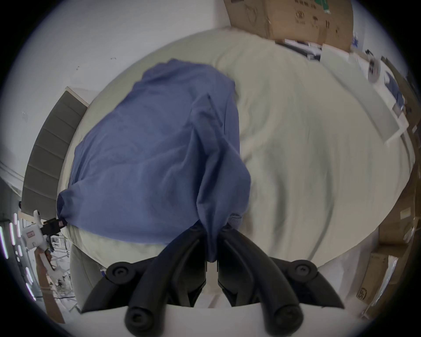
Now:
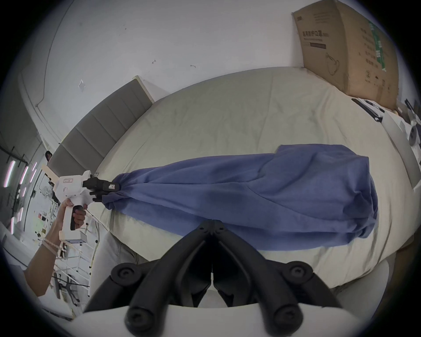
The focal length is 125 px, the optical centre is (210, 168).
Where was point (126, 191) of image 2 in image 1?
[67, 206]
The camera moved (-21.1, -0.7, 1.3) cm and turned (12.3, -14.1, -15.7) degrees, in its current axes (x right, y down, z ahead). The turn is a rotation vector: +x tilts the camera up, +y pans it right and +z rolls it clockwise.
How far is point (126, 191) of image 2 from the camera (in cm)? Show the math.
Match in image 1: (67, 206)
Lens distortion: too large to triangulate
Depth by eye ≈ 29.5 cm
